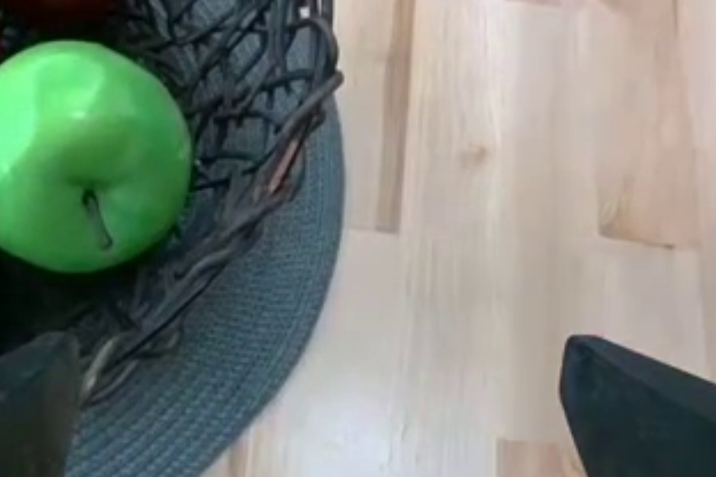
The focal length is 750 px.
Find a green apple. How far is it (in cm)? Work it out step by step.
Location: (72, 154)
Opposite edges: (73, 42), (73, 274)
Apparent size = 274 − 42 = 232 px
True size ≈ 7.8 cm
Distance = focal length × true size ÷ apparent size = 750 × 7.8 ÷ 232 = 25.2 cm
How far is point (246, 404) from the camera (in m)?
0.299
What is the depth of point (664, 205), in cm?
34.6
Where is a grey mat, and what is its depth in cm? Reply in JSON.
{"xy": [207, 391], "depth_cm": 29.9}
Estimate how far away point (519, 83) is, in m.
0.362
